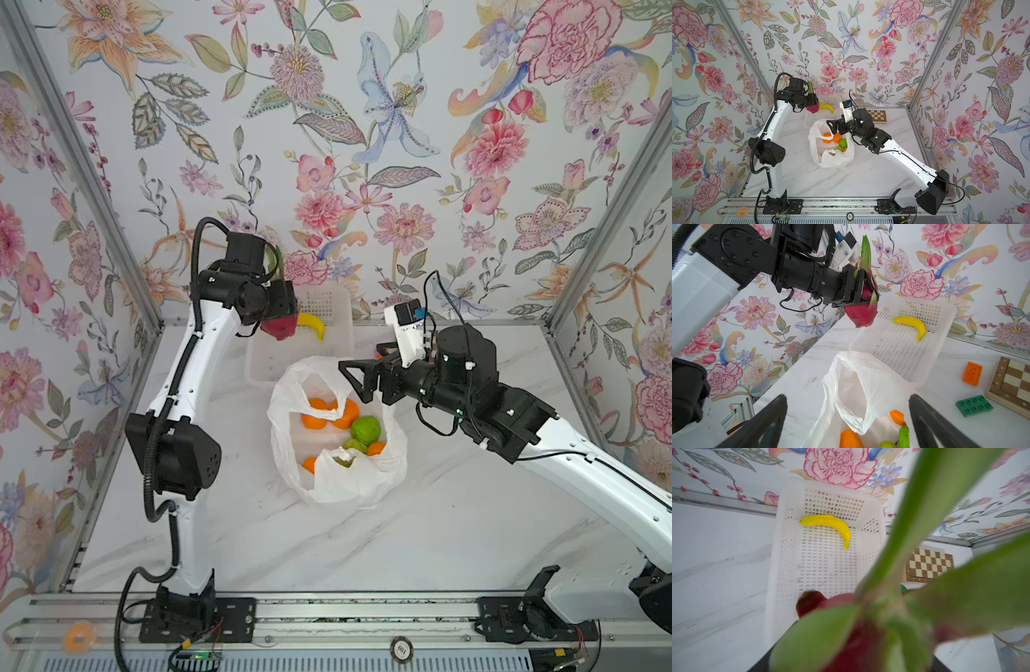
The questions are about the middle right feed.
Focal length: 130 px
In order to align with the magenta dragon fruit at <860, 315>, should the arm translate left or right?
right
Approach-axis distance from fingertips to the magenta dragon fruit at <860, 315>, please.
219 millimeters
